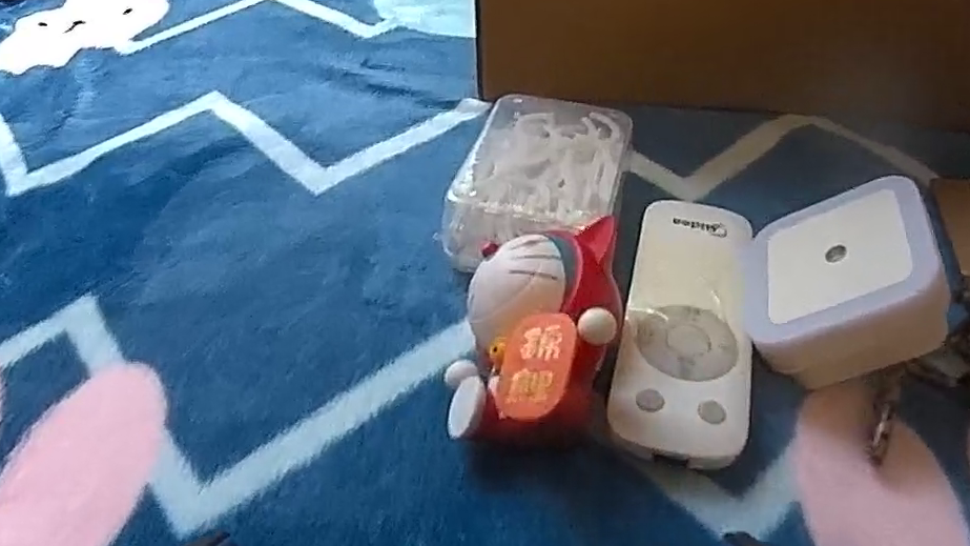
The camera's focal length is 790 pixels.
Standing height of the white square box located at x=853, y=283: 5.2 centimetres
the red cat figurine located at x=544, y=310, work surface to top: 4.0 centimetres
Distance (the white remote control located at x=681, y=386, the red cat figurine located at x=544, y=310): 4.6 centimetres
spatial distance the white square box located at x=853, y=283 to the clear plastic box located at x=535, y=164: 11.9 centimetres
